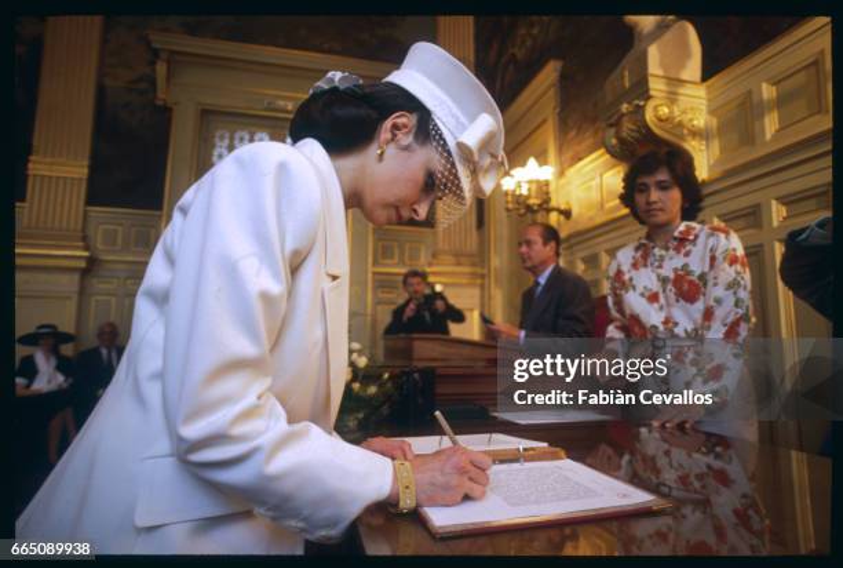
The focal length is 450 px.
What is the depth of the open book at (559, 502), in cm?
66.8
